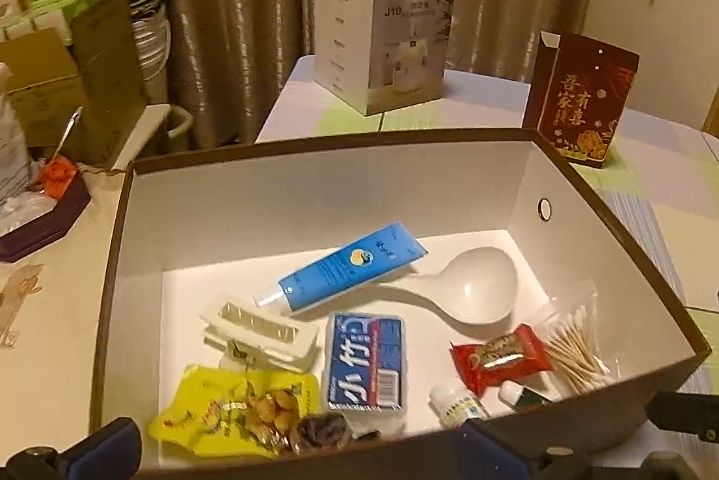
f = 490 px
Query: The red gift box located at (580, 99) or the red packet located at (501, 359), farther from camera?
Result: The red gift box
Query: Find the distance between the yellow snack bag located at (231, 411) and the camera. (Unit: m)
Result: 0.311 metres
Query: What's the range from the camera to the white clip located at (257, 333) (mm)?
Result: 359 millimetres
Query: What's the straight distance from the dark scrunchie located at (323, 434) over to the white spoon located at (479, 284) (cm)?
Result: 18.7 centimetres
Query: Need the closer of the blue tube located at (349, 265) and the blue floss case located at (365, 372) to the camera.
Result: The blue floss case
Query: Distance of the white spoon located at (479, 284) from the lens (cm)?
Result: 37.7 centimetres
